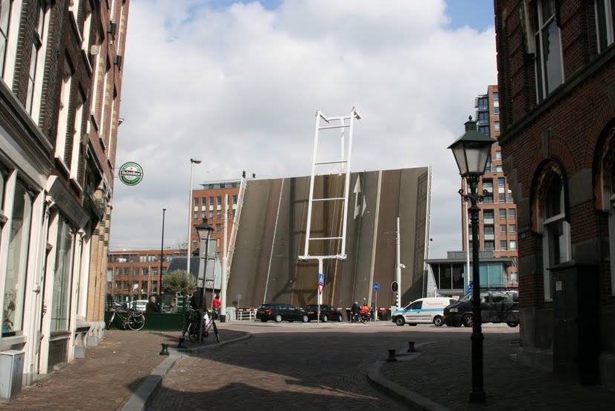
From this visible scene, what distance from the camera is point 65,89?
43.8 feet

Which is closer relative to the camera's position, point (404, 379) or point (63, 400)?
point (63, 400)

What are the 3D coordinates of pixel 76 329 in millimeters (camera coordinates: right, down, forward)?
(-5314, 2843, 14860)

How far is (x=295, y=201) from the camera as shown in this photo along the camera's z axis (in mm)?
49739

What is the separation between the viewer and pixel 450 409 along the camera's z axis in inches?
326

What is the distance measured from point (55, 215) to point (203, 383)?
166 inches

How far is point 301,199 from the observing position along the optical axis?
49523 mm

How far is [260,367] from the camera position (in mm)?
14030

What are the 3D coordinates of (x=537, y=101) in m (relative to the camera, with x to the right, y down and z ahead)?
(4.72, -2.12, 13.37)

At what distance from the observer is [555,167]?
12.2m

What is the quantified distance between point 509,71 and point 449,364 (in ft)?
21.7

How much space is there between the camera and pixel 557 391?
9.38m

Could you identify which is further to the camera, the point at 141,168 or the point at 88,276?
the point at 141,168

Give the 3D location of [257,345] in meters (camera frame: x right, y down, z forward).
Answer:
(-1.57, 4.38, 20.21)

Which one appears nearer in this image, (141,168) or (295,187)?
(141,168)

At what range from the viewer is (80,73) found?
14266mm

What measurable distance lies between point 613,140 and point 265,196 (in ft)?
137

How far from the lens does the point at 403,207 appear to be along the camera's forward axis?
149ft

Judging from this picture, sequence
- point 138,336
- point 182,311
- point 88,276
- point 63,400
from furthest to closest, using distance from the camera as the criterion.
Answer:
point 182,311 > point 138,336 > point 88,276 > point 63,400

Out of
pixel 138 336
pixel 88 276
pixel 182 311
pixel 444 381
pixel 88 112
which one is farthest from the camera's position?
pixel 182 311

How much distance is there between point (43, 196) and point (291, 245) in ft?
125

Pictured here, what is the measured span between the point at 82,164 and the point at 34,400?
761cm

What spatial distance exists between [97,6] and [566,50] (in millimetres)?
11041
